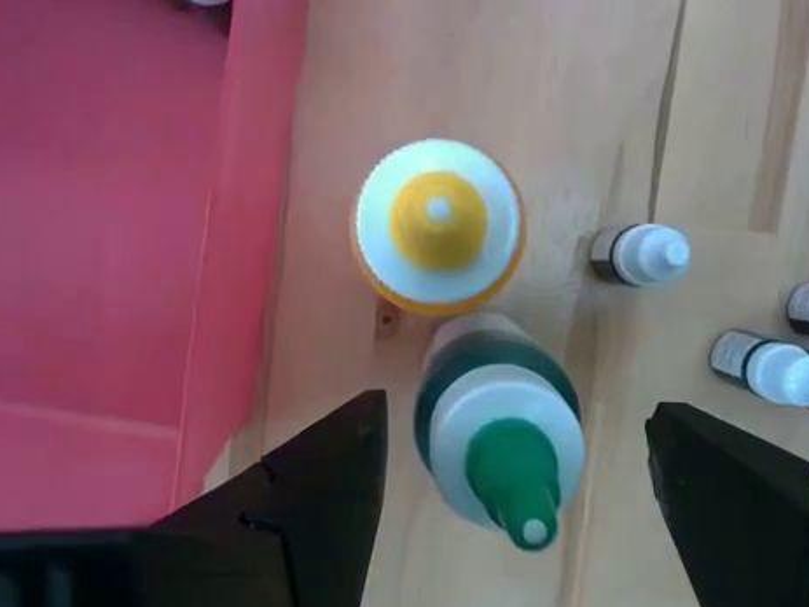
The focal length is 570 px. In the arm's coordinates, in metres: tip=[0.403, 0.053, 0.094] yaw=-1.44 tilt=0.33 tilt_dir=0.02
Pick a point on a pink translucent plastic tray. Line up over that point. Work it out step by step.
Pink translucent plastic tray: pixel (67, 228)
Going straight down, the gripper lands at: (525, 418)
Gap right in the picture ≈ -0.137 m
Gap up in the picture ≈ 0.048 m
Picture right, in the arm's axes = (cos(yaw), sin(yaw)) = (cos(-1.44), sin(-1.44)) = (0.130, -0.991)
Picture up, in the arm's axes = (-sin(yaw), cos(yaw)) = (0.991, 0.130)
Move = gap right · picture right + gap up · picture up = -0.137 · (0.130, -0.991) + 0.048 · (0.991, 0.130) = (0.030, 0.142) m
Target = tip + move = (0.403, 0.053) + (0.030, 0.142) = (0.433, 0.195) m
Distance to move = √(0.030² + 0.142²) = 0.145 m
Lined up before moving (within 0.02 m)? 0.145 ≥ 0.02, so no
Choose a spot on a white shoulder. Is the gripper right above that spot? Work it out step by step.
White shoulder: pixel (455, 411)
Going straight down, the gripper lands at: (525, 418)
Gap right in the picture ≈ -0.014 m
Gap up in the picture ≈ 0.004 m
Picture right, in the arm's axes = (cos(yaw), sin(yaw)) = (cos(-1.44), sin(-1.44)) = (0.130, -0.991)
Picture up, in the arm's axes = (-sin(yaw), cos(yaw)) = (0.991, 0.130)
Move = gap right · picture right + gap up · picture up = -0.014 · (0.130, -0.991) + 0.004 · (0.991, 0.130) = (0.002, 0.014) m
Target = tip + move = (0.403, 0.053) + (0.002, 0.014) = (0.405, 0.067) m
Distance to move = √(0.002² + 0.014²) = 0.014 m
Lined up (within 0.02 m)? 0.014 < 0.02, so yes
